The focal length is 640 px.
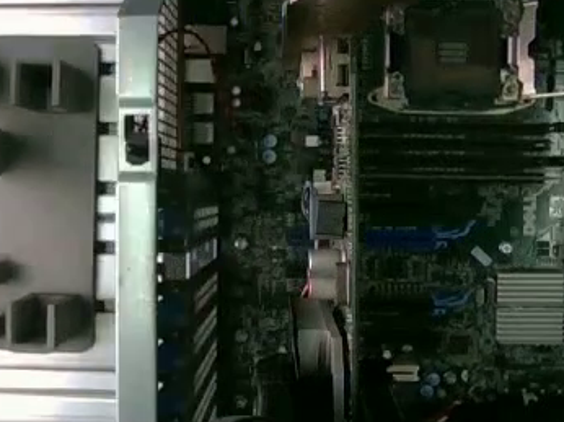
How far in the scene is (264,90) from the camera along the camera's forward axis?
0.40 metres

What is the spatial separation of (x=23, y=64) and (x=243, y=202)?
0.518 feet

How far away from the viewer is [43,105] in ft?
1.35

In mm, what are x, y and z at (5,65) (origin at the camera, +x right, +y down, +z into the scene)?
(-185, -97, 426)

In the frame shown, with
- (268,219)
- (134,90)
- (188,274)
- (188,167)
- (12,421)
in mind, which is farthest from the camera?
(12,421)

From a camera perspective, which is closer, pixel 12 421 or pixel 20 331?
pixel 20 331

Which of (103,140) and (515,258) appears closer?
(515,258)

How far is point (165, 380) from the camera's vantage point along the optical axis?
300 mm

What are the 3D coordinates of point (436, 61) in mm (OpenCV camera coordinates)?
(96, -93, 394)

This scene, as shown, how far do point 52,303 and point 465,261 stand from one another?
10.36 inches

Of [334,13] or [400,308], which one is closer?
[334,13]

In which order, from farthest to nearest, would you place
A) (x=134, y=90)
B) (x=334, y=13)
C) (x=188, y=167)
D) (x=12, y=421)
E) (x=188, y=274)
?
(x=12, y=421) > (x=188, y=167) > (x=188, y=274) > (x=134, y=90) > (x=334, y=13)

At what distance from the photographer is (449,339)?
15.84 inches

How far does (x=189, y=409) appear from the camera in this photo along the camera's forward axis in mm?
309

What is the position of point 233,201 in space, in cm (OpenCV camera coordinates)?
(-3.0, -0.6, 40.7)

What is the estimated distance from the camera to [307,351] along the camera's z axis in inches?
5.73

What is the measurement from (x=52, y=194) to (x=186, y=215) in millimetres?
165

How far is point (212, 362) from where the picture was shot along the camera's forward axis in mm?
381

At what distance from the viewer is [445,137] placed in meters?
0.40

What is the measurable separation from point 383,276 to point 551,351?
0.11 m

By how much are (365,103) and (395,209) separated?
69mm

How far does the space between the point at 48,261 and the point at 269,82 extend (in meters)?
0.19

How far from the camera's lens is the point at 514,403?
15.78 inches
